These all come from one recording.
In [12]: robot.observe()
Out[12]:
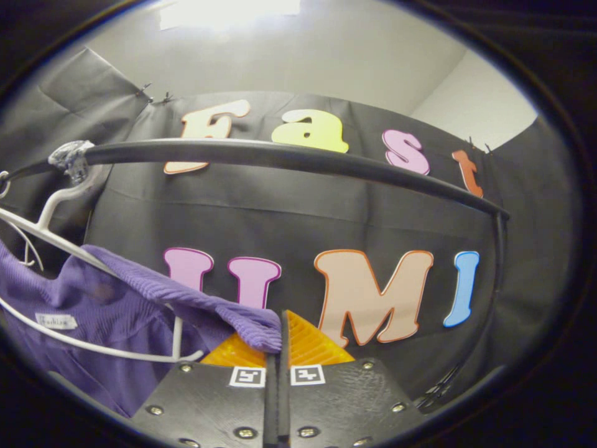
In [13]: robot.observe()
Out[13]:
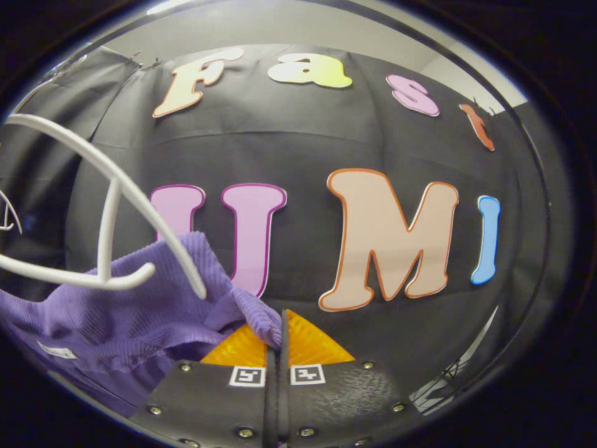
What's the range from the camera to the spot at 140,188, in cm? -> Around 34.5 centimeters.
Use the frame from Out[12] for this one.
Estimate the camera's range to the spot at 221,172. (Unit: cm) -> Looks like 49.2 centimeters.
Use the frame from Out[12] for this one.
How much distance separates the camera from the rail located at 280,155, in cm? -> About 10.6 centimeters.
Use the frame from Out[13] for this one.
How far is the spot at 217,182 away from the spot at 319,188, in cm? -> Roughly 19.0 centimeters in a straight line.
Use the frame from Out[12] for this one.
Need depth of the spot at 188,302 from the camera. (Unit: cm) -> Looks like 10.3 centimeters.
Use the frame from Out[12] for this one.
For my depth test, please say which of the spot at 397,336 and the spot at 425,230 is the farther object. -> The spot at 425,230, I'd say.
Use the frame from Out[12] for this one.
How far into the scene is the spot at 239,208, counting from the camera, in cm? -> Around 45.7 centimeters.
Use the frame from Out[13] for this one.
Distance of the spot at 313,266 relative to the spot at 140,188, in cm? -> Best guess: 42.8 centimeters.
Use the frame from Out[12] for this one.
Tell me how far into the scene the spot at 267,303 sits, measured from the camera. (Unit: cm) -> Around 39.4 centimeters.
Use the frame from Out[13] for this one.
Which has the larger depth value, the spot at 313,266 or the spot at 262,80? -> It's the spot at 262,80.
